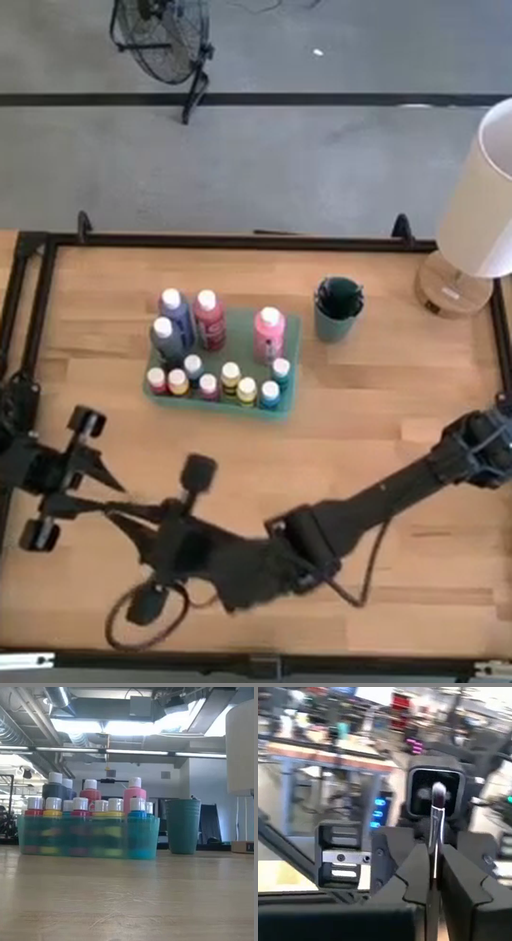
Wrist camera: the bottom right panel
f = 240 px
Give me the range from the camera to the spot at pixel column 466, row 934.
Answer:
Around 6 centimeters
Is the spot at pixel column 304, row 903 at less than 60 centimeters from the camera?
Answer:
Yes
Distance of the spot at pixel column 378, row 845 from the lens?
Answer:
Around 18 centimeters
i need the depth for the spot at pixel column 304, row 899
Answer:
Around 46 centimeters
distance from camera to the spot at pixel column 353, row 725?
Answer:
Around 214 centimeters
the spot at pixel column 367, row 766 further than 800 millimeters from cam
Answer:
Yes
